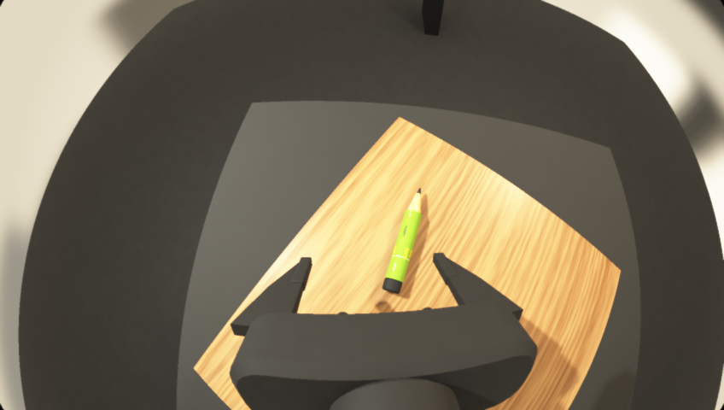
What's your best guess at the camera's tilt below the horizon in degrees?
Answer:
67 deg
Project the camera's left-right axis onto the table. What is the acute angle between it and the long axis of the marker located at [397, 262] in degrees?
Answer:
71 deg
